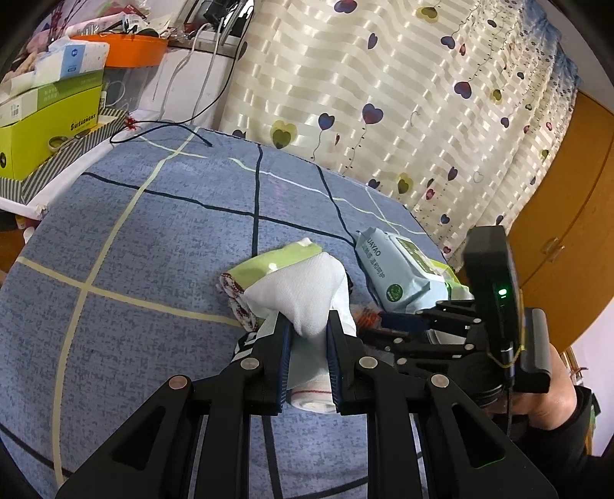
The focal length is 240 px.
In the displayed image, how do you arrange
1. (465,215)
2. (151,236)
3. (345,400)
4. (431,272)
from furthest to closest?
(465,215), (431,272), (151,236), (345,400)

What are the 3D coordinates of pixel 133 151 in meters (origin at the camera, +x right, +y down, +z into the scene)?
(-0.284, -0.176, 0.284)

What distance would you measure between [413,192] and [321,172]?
0.409 meters

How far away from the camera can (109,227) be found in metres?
0.184

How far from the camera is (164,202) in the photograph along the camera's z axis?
0.247 metres

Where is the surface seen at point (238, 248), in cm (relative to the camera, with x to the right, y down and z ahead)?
(-7.5, -1.0, 25.7)

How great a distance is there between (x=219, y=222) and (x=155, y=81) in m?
0.555

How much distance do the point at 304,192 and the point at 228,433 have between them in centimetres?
43.3

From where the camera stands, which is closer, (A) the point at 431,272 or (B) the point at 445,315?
(B) the point at 445,315

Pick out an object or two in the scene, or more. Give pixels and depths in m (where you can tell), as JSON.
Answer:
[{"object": "heart-patterned curtain", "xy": [403, 96], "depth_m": 0.523}, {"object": "yellow-green box", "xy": [46, 119]}, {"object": "white sock", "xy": [303, 296], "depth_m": 0.111}]

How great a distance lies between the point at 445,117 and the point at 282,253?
0.748 m

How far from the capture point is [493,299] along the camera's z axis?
0.325ft

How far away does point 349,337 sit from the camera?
0.094m

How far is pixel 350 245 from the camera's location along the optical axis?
37.0 cm

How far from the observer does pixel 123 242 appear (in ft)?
0.604

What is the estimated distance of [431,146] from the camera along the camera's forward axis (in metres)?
0.652

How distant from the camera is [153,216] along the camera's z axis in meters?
0.225

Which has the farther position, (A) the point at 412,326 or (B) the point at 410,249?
(B) the point at 410,249
